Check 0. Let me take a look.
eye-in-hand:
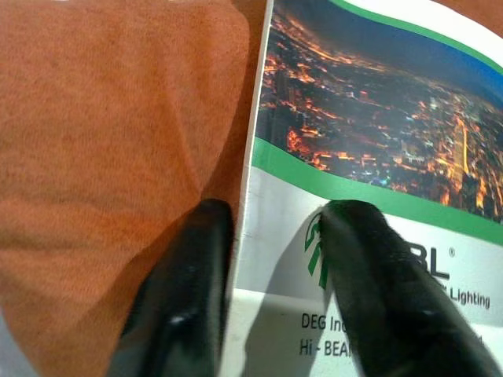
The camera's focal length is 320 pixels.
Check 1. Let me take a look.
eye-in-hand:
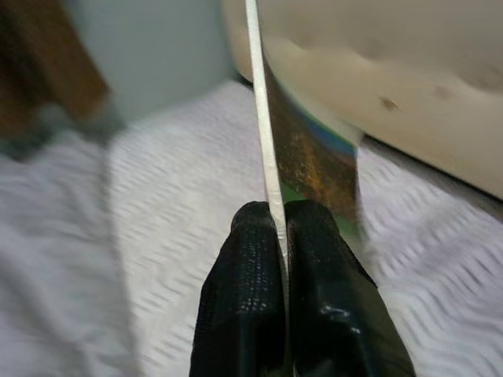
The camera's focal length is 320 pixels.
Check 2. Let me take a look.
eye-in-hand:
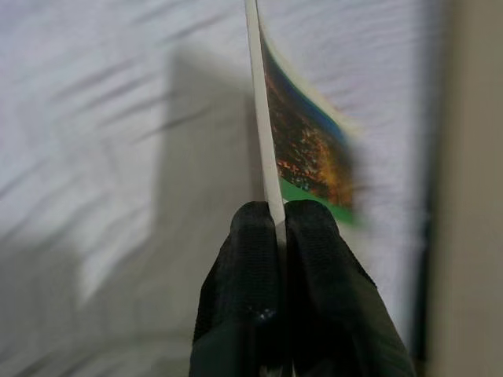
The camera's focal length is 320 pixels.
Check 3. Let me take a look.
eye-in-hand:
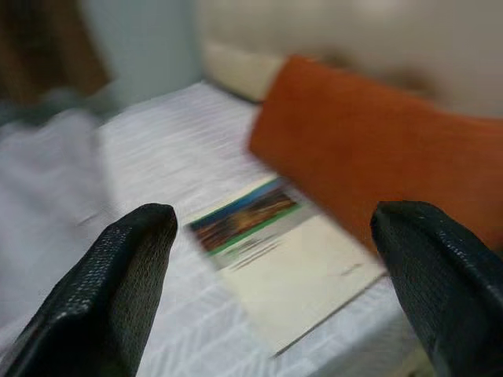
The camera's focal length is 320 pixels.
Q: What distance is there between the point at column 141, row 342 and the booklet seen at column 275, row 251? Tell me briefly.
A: Around 41.8 cm, point to point.
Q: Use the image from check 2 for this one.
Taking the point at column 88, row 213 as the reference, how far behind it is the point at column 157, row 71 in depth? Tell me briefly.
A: Roughly 2.7 cm farther from the camera.
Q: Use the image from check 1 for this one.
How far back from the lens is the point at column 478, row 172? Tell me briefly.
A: It's 38.6 cm away.
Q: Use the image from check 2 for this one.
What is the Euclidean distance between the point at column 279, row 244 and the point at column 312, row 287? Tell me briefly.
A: roughly 2.0 cm
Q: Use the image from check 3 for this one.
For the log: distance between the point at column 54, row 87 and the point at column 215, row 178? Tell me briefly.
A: Roughly 58.7 cm in a straight line.
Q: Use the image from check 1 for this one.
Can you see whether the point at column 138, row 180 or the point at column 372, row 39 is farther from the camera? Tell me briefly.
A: I think the point at column 138, row 180.
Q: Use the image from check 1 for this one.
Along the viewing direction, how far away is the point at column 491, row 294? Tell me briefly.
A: The point at column 491, row 294 sits about 33.4 cm away.
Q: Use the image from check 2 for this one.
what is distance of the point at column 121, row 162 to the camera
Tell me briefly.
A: 15.6 cm, roughly.
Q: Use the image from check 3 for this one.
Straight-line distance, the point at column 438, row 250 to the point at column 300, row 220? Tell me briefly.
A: roughly 46.2 cm
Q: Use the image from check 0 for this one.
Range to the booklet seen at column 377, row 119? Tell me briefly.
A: Maybe 12.5 cm.
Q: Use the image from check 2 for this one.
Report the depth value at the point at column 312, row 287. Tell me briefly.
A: 6.0 cm.
